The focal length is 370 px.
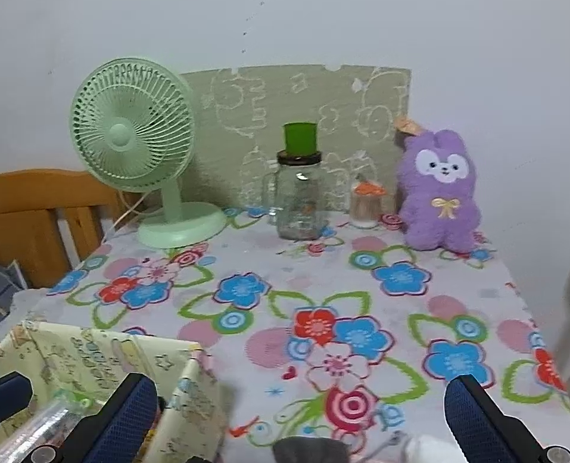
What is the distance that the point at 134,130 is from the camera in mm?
484

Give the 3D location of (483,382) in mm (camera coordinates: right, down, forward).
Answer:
(201, 148, 308)

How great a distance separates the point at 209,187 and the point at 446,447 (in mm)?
662

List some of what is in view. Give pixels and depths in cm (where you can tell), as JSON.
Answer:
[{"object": "small jar", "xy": [366, 207], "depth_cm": 63.0}, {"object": "glass jar", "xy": [300, 201]}, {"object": "purple plush", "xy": [440, 192], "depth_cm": 54.7}, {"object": "green fan", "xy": [136, 148], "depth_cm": 49.9}, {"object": "worktop", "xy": [470, 279], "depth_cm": 48.1}]

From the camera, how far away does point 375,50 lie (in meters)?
0.588

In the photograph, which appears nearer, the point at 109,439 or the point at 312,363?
the point at 109,439

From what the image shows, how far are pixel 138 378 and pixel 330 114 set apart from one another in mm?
627

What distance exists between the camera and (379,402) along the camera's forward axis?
302 millimetres

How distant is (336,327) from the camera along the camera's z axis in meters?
0.406

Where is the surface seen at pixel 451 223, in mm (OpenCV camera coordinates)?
(261, -18, 538)

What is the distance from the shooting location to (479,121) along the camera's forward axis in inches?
23.50

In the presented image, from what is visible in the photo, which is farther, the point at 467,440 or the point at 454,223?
the point at 454,223

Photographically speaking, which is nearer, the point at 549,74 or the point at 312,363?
the point at 312,363

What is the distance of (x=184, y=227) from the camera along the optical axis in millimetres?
637

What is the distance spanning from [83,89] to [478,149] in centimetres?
68.9

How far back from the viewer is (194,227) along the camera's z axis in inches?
24.98

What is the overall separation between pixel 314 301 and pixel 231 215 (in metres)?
0.329

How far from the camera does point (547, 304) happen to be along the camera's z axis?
0.708m
